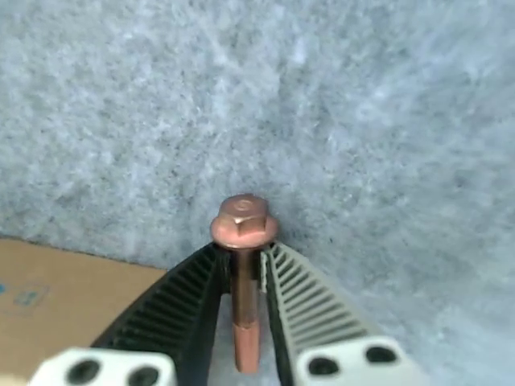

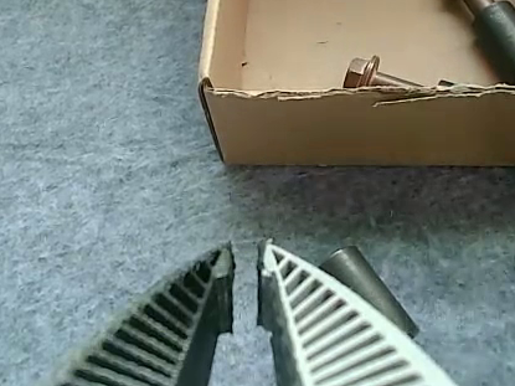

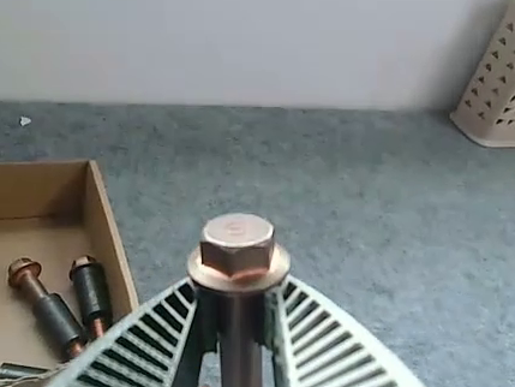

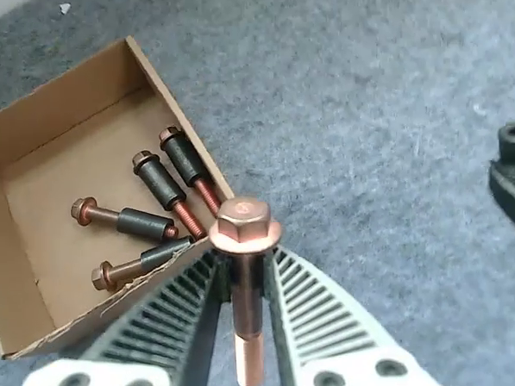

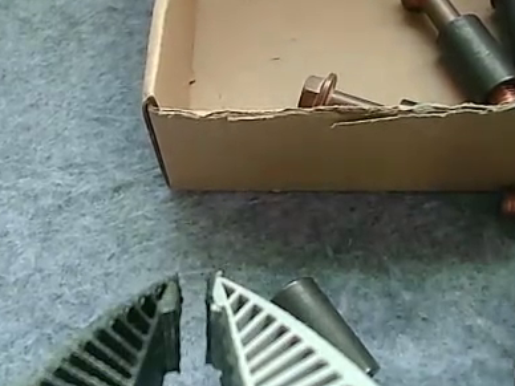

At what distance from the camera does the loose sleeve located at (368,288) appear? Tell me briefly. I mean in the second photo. It's 17.7cm away.
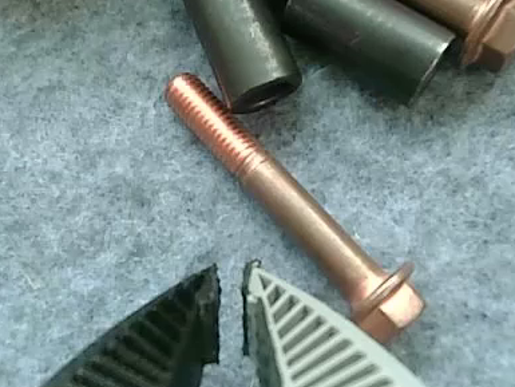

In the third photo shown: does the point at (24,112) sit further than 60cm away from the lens no
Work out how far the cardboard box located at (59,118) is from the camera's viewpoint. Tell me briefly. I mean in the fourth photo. The depth is 29.1cm.
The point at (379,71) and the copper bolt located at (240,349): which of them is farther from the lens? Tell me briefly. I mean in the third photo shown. the point at (379,71)
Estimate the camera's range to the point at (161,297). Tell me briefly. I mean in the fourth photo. That's 9.9cm.
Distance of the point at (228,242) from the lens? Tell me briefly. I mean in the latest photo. Estimated at 14.0cm.
